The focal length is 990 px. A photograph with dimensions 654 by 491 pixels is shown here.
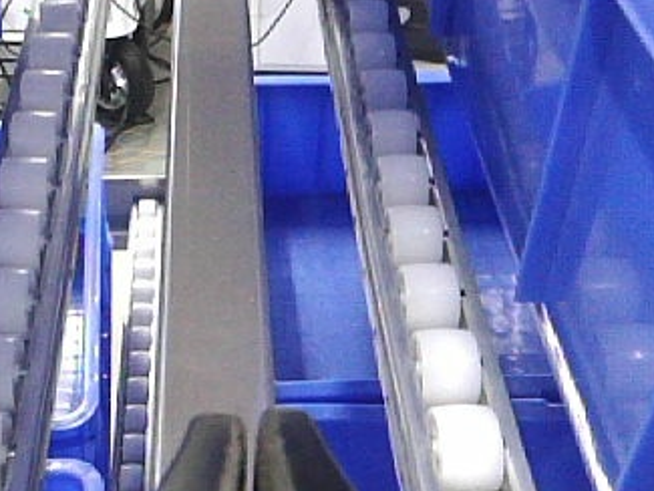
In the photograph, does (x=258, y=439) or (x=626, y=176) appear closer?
(x=258, y=439)

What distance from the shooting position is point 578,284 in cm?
34.0

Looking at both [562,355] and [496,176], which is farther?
[496,176]

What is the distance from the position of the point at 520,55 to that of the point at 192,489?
0.331 metres

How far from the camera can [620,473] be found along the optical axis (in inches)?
11.39

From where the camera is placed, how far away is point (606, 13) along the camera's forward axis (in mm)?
293

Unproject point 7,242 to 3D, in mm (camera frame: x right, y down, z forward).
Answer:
(-134, -1, 413)

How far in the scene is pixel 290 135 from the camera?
48.50 inches

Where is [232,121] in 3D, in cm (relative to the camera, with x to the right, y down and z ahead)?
(-4.1, -5.5, 43.8)

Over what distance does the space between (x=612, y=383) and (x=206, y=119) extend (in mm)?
211

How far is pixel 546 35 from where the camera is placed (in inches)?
14.37

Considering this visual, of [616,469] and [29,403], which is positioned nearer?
[616,469]

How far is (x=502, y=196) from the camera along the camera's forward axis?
1.409ft

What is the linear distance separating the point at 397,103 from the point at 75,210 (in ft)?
0.557

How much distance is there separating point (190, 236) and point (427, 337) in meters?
0.098

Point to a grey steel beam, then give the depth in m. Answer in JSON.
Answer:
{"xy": [216, 149], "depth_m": 0.422}

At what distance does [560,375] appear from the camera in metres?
0.358

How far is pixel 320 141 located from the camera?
123.9cm
